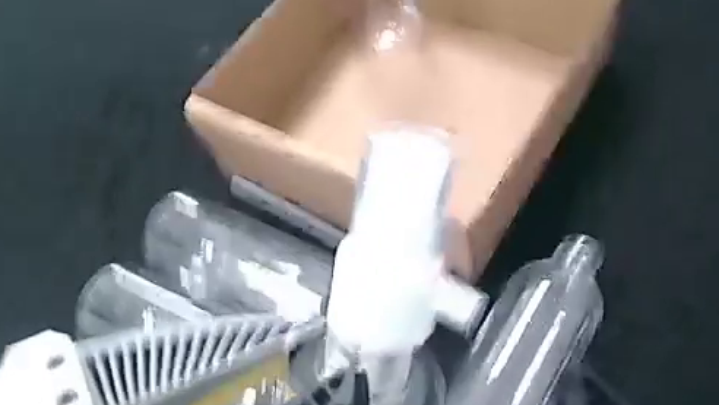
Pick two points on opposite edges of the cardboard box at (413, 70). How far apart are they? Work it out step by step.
Real size: about 14.7 cm
Edge pixels: (271, 4), (557, 138)
Apparent size = sqrt((557 - 271)^2 + (138 - 4)^2) = 316 px
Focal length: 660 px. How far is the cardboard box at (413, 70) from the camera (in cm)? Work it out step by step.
Depth = focal length * real size / apparent size = 660 * 14.7 / 316 = 30.7 cm
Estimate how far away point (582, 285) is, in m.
0.253
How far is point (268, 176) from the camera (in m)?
0.295
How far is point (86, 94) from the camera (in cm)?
37.5
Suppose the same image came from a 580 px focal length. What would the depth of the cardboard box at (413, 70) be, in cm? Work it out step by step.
Depth = focal length * real size / apparent size = 580 * 14.7 / 316 = 27.0 cm
